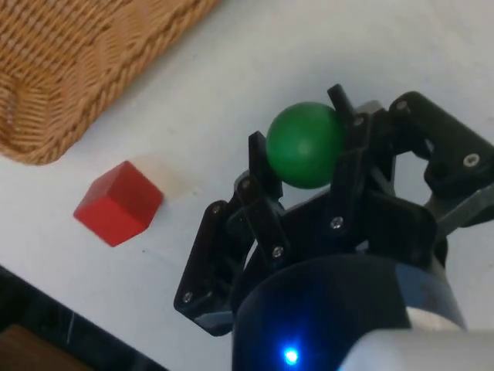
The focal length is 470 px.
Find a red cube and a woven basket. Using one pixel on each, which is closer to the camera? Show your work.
Red cube: pixel (120, 202), depth ~ 39.9 cm
Woven basket: pixel (71, 53), depth ~ 34.8 cm
Comparison: 34.8 < 39.9
Answer: woven basket
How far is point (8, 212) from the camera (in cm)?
50.4
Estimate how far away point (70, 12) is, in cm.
32.8
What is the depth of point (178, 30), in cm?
27.2
